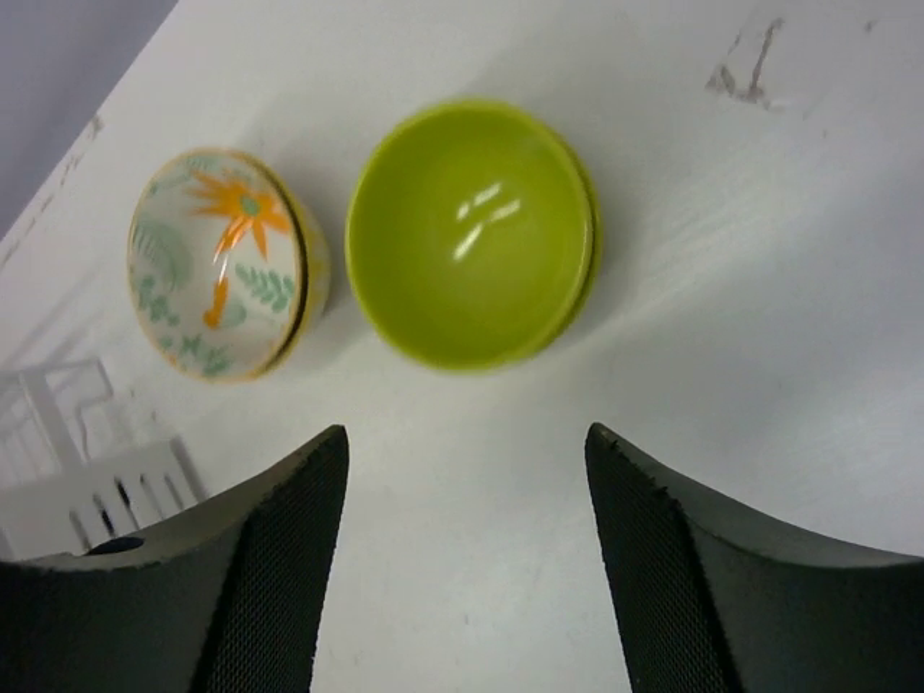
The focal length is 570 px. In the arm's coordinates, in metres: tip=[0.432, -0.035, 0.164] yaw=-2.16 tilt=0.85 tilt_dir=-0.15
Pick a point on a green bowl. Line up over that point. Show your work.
Green bowl: pixel (469, 224)
Going straight down, the gripper lands at: (602, 357)
Error right in the picture ≈ -0.059 m
Error up in the picture ≈ 0.064 m
Picture right, in the arm's axes = (cos(yaw), sin(yaw)) = (cos(-2.16), sin(-2.16)) = (-0.556, -0.831)
Picture up, in the arm's axes = (-sin(yaw), cos(yaw)) = (0.831, -0.556)
Move = error right × picture right + error up × picture up = -0.059 × (-0.556, -0.831) + 0.064 × (0.831, -0.556) = (0.086, 0.013) m
Target = tip + move = (0.432, -0.035) + (0.086, 0.013) = (0.518, -0.022) m
Length of the move = √(0.086² + 0.013²) = 0.087 m
Lined up already (within 0.02 m)? 0.087 ≥ 0.02, so no
